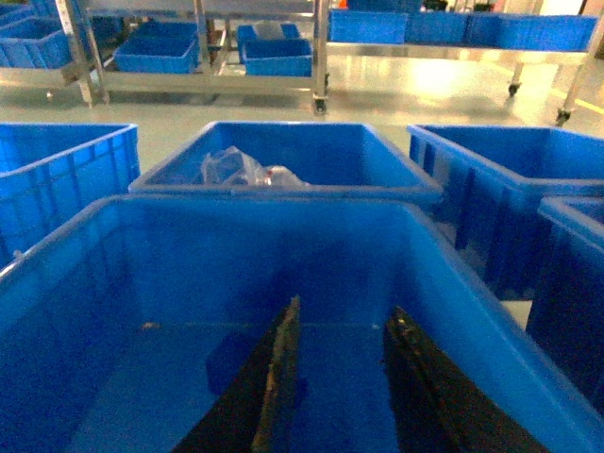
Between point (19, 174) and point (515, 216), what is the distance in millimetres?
615

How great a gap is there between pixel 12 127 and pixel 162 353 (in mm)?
718

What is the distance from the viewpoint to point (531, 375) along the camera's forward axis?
7.09 inches

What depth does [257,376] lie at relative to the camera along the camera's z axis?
7.1 cm

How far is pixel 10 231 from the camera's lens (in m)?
0.482

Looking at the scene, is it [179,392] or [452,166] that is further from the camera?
[452,166]

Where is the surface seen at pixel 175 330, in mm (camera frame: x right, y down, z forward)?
(-155, 111, 430)

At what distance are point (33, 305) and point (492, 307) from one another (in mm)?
305

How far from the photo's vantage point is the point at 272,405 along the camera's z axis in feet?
0.215

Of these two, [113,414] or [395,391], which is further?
[113,414]

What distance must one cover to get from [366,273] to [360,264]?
13 millimetres

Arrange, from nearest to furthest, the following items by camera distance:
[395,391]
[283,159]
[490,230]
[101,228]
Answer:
[395,391], [101,228], [490,230], [283,159]

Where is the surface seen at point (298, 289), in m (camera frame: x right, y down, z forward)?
(-0.013, 0.063, 0.427)

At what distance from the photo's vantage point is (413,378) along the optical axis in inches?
3.00

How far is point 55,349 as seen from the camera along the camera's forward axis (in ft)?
0.936

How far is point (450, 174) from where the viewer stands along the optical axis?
632mm

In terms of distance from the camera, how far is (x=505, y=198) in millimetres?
469

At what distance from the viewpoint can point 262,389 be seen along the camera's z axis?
0.223ft

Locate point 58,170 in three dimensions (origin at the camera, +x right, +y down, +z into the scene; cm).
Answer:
(-36.8, -9.3, 54.6)

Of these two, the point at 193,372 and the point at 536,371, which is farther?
the point at 193,372

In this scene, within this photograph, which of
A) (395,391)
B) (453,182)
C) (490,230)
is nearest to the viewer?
(395,391)

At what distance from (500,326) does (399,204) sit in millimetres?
197

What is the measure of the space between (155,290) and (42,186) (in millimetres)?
250
